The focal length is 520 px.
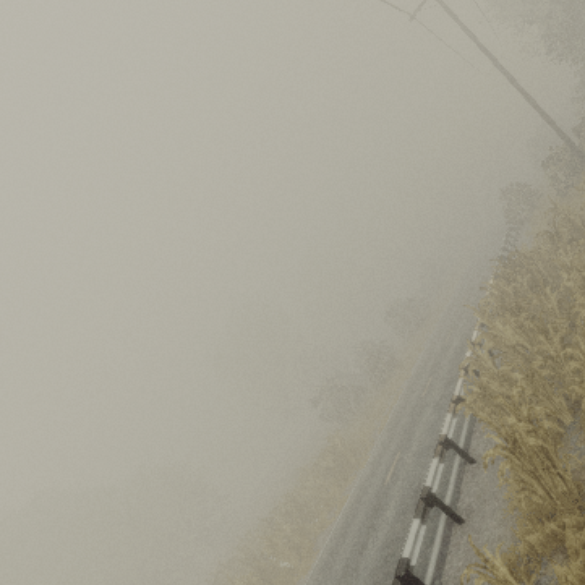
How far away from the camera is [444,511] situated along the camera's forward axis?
9391 mm

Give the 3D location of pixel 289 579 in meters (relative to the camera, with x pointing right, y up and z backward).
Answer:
(-0.08, -10.44, -17.88)

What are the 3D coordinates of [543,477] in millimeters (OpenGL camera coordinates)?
(3551, -2618, -6718)

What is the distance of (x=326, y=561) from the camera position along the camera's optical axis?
14952mm

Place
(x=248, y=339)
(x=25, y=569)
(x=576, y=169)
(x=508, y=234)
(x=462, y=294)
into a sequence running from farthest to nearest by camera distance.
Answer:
1. (x=248, y=339)
2. (x=25, y=569)
3. (x=462, y=294)
4. (x=508, y=234)
5. (x=576, y=169)

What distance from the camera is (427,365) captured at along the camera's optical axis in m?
25.4

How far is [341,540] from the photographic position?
15.2 metres

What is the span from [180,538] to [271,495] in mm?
9967

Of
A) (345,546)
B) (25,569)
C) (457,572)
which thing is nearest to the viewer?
(457,572)

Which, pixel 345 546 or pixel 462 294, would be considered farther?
pixel 462 294

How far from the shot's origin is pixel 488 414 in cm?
1014

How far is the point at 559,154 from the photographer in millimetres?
26753

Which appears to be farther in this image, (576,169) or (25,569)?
(25,569)

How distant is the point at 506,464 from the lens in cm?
664

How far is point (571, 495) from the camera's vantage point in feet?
21.7

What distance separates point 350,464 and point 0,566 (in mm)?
30526

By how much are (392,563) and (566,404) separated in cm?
490

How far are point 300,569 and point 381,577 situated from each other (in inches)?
329

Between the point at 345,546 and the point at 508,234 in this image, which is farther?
the point at 508,234

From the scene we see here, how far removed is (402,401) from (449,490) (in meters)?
13.6
